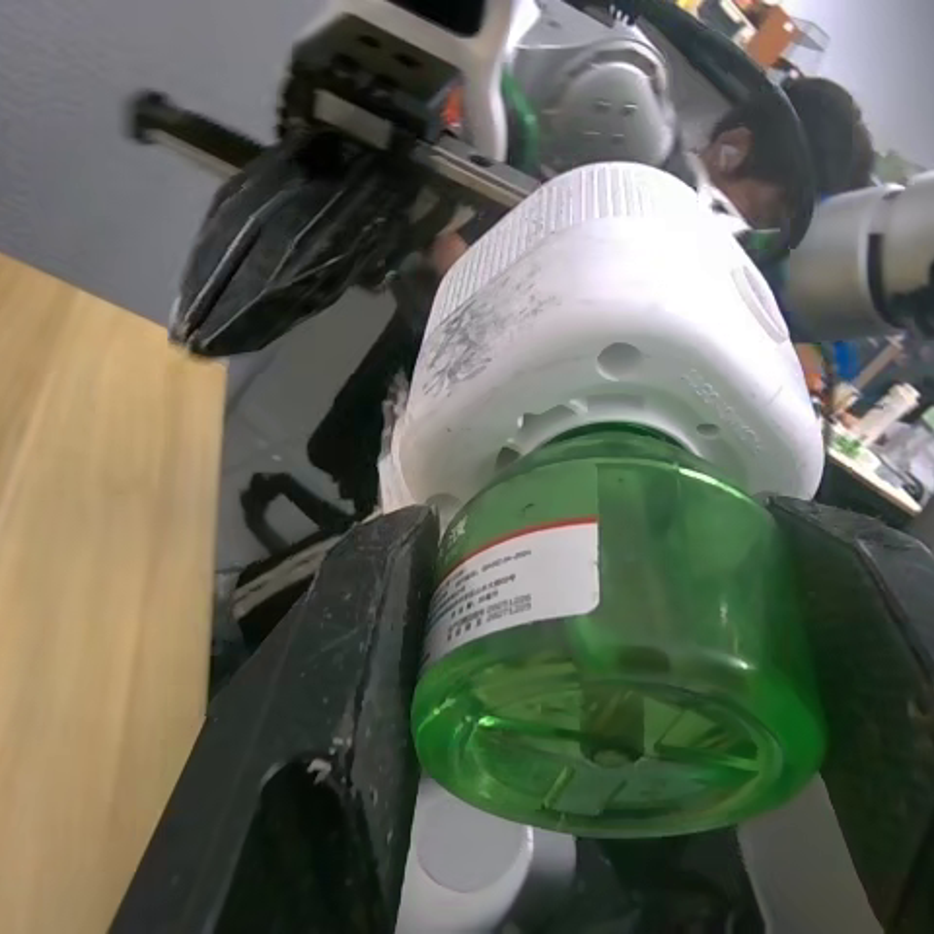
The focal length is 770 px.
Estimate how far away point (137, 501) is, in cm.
40.3
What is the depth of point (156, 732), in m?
0.320
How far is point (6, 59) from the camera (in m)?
0.615
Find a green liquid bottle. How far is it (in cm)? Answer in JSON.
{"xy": [615, 689], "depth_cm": 6.9}
